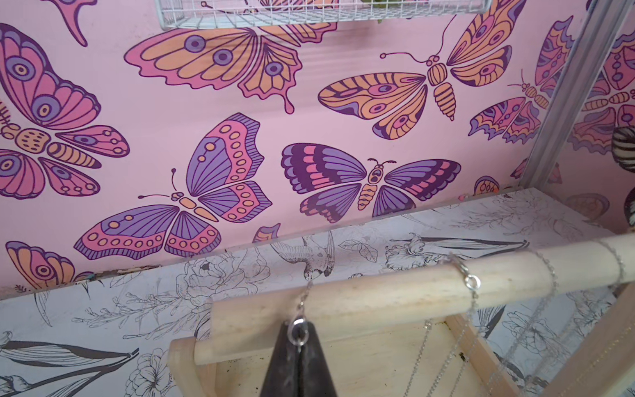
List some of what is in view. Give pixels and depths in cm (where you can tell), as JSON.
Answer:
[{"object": "necklace", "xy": [297, 330]}, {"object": "round crossbar", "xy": [387, 293], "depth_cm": 10.6}]

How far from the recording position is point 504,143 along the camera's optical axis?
59.4 centimetres

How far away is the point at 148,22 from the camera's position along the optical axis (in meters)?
0.306

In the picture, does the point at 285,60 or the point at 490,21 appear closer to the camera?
the point at 285,60

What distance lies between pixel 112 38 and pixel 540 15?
2.118 feet

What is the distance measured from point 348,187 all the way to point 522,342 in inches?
12.07

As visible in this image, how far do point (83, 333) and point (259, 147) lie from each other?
0.324 m

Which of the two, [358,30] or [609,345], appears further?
[358,30]

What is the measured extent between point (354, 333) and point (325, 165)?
0.389 m

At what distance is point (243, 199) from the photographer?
1.510 ft

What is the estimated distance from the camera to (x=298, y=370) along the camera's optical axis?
0.075m

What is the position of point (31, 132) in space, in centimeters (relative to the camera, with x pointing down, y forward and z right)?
(-7.8, 32.0, -36.2)

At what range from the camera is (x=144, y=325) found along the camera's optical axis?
355mm

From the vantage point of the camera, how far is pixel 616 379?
0.187m

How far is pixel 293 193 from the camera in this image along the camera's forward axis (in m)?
0.486

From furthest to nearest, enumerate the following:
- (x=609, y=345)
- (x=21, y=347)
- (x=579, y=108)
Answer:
1. (x=579, y=108)
2. (x=21, y=347)
3. (x=609, y=345)

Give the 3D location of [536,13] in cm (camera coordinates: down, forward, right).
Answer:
(-28.7, 46.5, 36.1)

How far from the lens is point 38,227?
375mm
